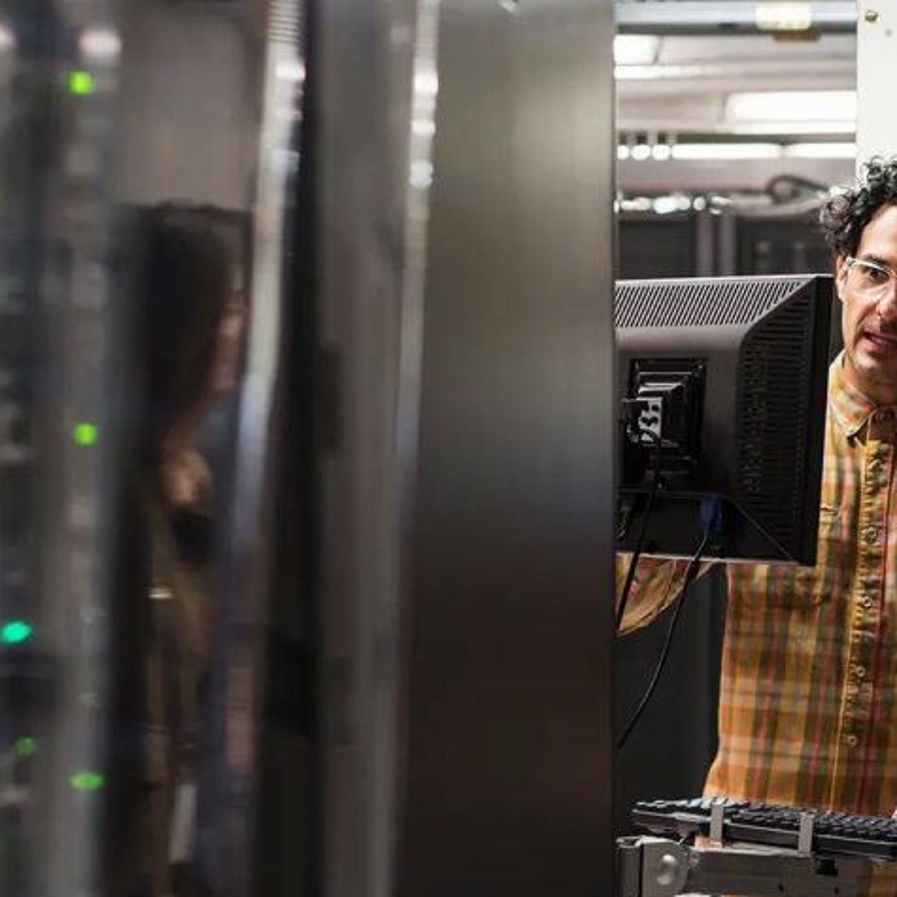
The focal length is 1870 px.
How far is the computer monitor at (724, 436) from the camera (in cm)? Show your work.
Edges: (724, 277), (724, 562)
Physical span ≈ 29.2 cm
Apparent span = 562 - 277 = 285 px
Depth = focal length · physical span / apparent span = 1870 · 29.2 / 285 = 191.6 cm
